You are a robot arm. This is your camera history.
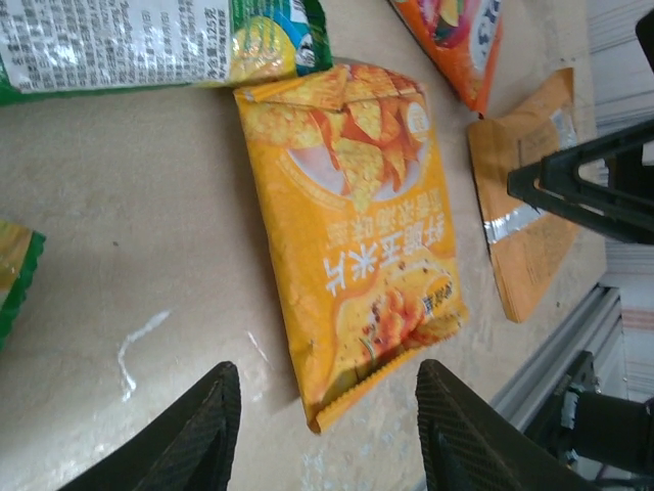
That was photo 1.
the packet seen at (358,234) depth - 17.4 cm.
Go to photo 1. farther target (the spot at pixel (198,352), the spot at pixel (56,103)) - The spot at pixel (198,352).
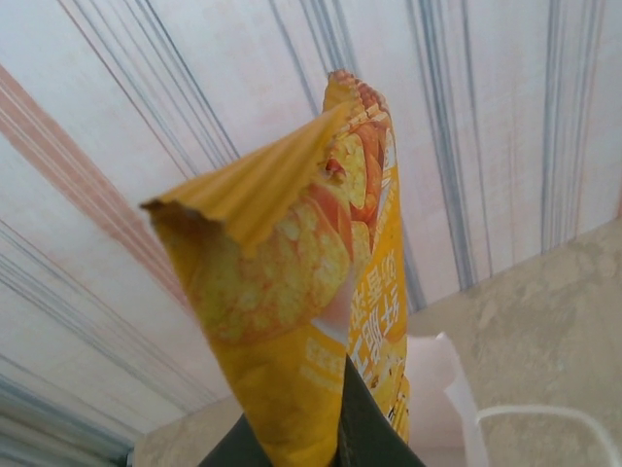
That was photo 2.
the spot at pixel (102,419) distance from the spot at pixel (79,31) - 54.0 cm.
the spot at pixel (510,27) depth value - 36.2 cm.
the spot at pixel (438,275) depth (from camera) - 55.9 cm.
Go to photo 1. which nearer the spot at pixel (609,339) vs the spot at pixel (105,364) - The spot at pixel (105,364).
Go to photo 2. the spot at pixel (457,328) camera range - 55.1 cm.
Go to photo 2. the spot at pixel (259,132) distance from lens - 36.7 cm.
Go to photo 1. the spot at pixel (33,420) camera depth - 10.7 cm.
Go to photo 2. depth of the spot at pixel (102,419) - 56.9 cm.
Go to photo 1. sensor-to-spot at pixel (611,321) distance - 57.1 cm.
